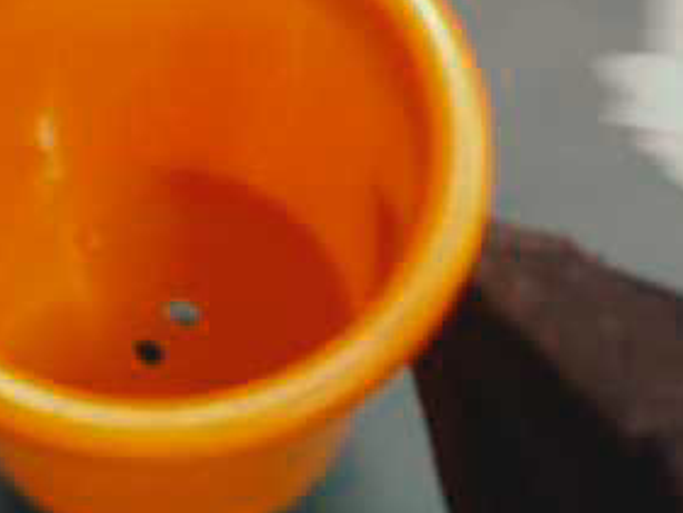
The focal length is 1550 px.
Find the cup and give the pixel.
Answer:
(151, 188)

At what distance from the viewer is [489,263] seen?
13.6 centimetres

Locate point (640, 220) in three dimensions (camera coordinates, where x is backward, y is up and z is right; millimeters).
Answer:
(-197, 5, 37)

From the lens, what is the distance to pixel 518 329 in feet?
0.41

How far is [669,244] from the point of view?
19.5 cm

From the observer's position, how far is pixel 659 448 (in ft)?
0.33

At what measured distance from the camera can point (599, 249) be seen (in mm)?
196

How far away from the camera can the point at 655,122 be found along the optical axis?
0.668 feet

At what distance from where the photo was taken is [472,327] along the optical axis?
0.14 m

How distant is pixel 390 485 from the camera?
184mm
